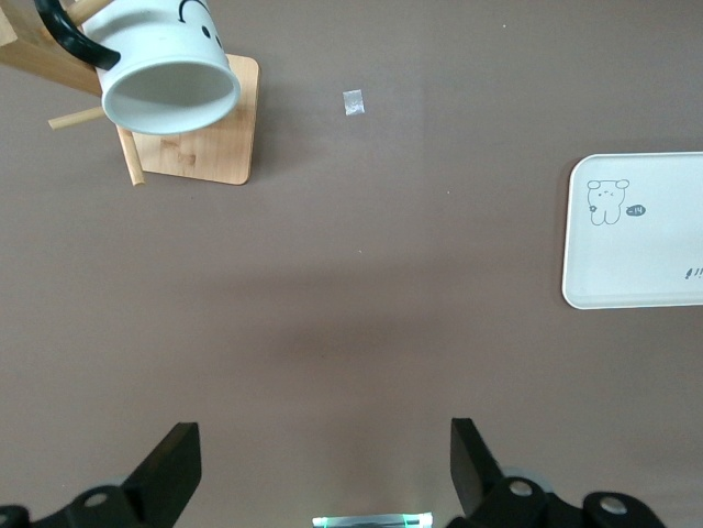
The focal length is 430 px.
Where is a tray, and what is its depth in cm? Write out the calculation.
Location: (633, 253)
Opposite edges: (632, 154), (632, 307)
Span in pixels = 307 − 154 = 153 px
Actual span ≈ 21.8 cm
Depth = focal length × actual span ÷ span in pixels = 430 × 21.8 ÷ 153 = 61.3 cm
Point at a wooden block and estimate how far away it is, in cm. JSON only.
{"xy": [213, 153], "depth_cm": 55.9}
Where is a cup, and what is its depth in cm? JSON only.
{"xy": [157, 55], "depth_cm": 26.7}
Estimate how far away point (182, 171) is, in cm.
56.3
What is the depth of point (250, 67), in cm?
53.8
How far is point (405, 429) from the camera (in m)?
0.657
